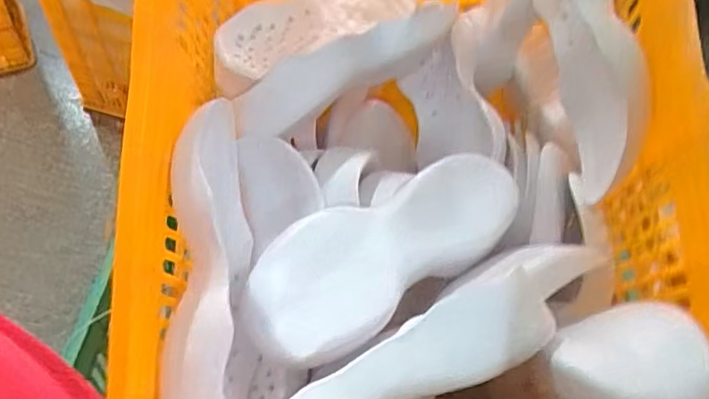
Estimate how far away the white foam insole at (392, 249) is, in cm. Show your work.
Endpoints: (253, 344), (502, 165)
Real span ≈ 30.2 cm
Span in the image = √((502 − 253)² + (344 − 165)²) = 307 px
Focal length ≈ 620 px
Depth = focal length × real span ÷ span in the image = 620 × 30.2 ÷ 307 = 61.0 cm
